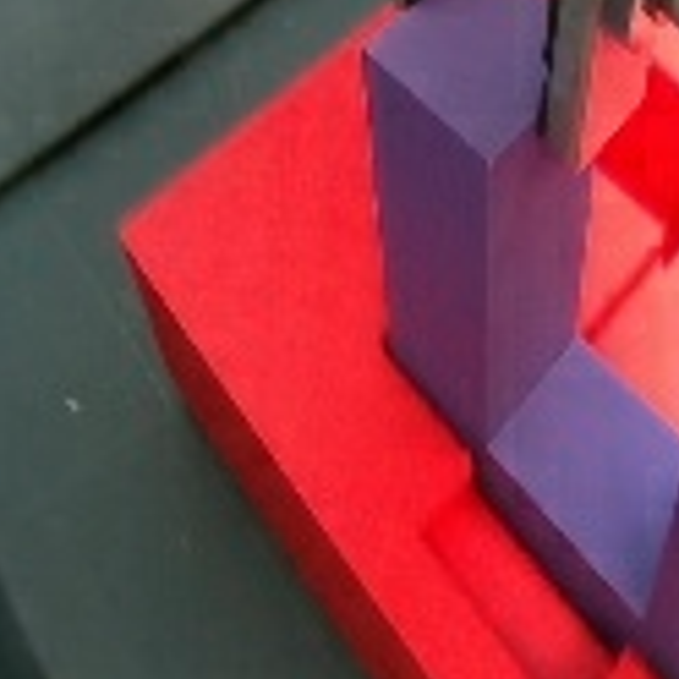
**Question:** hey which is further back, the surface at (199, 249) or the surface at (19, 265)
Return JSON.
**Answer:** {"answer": "surface at (19, 265)"}

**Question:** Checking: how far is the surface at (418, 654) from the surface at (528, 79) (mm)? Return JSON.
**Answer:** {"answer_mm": 84}

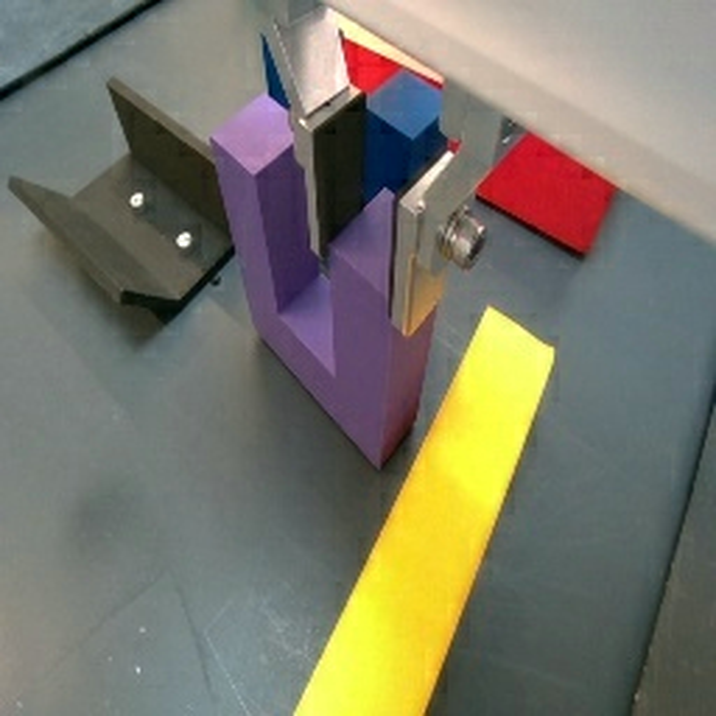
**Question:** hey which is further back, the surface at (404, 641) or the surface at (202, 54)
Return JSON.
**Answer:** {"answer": "surface at (202, 54)"}

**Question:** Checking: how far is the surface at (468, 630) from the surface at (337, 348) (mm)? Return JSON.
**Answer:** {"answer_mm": 111}

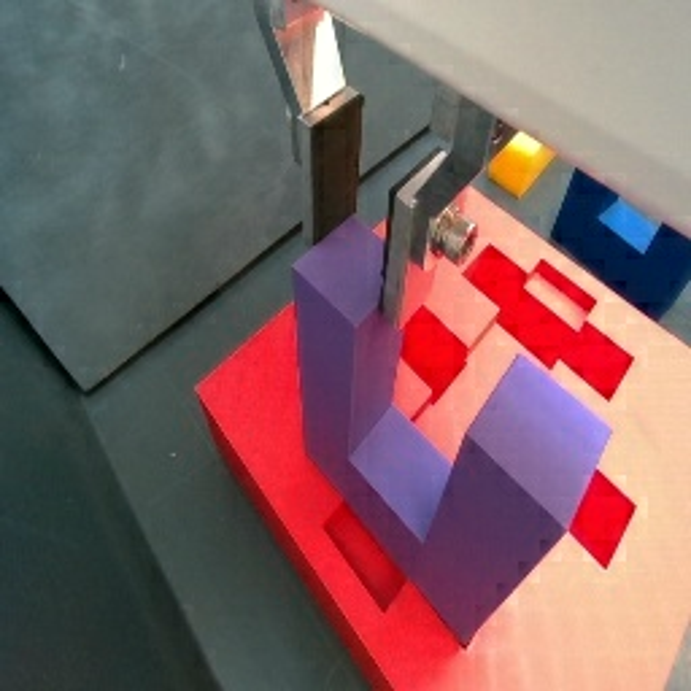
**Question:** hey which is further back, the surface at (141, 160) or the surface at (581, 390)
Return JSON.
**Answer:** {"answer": "surface at (141, 160)"}

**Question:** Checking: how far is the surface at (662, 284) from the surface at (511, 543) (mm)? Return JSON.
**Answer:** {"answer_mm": 278}

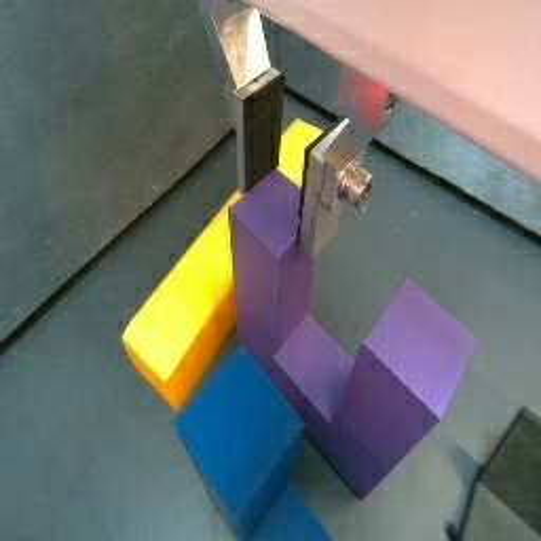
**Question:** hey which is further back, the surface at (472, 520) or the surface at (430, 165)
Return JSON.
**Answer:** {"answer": "surface at (430, 165)"}

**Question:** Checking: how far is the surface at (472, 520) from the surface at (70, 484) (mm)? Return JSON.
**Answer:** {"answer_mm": 225}

